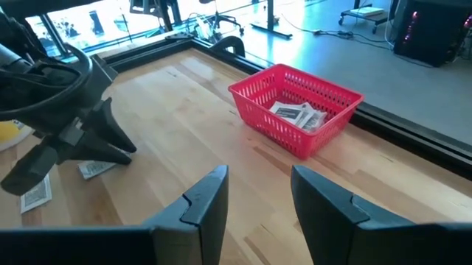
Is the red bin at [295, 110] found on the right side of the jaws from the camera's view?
Yes
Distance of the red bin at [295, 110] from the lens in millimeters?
About 344 mm
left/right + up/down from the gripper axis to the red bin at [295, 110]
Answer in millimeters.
Right 68 mm / down 35 mm
